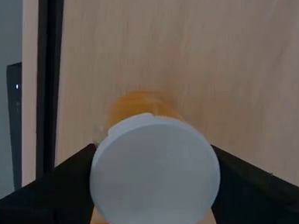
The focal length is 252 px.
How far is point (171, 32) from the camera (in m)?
0.13
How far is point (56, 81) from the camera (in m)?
0.15
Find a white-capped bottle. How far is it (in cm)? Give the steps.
Pixel: (155, 176)
Edge pixels: (97, 148), (217, 193)
Apparent size = sqrt((217 - 97)^2 + (193 - 148)^2) = 128 px
Actual size: about 4.2 cm
Distance from the camera = focal length * actual size / apparent size = 252 * 4.2 / 128 = 8.3 cm
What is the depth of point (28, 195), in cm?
6.3
